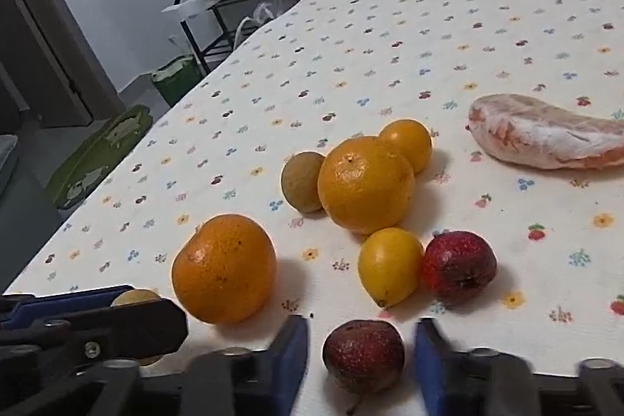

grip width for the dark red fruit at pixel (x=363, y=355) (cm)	2.5
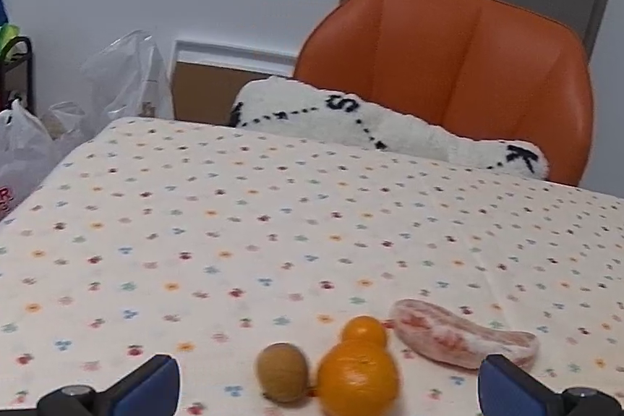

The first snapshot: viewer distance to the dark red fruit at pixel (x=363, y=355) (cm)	15.6
